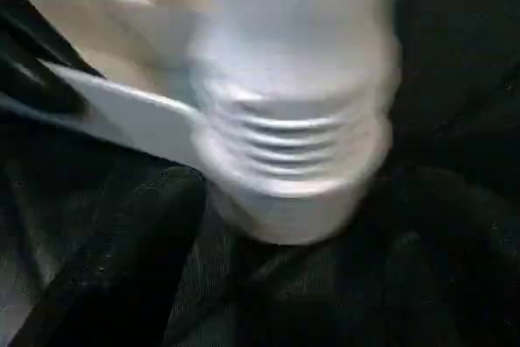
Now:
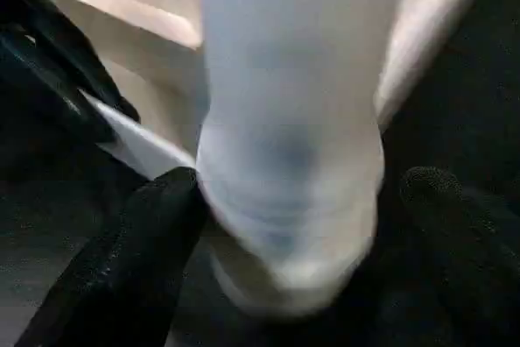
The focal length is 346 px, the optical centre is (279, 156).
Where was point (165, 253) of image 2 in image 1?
on the gripper
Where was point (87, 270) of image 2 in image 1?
on the gripper
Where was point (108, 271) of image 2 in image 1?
on the gripper
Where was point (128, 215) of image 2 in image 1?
on the gripper
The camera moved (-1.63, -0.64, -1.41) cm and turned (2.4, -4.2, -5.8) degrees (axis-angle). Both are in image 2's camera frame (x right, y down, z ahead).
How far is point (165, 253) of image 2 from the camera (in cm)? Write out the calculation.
Same point in image 1: it moves with the camera, so can't triangulate
Depth ≈ 6.1 cm
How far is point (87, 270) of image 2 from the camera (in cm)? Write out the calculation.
Same point in image 1: it moves with the camera, so can't triangulate
Depth ≈ 5.1 cm
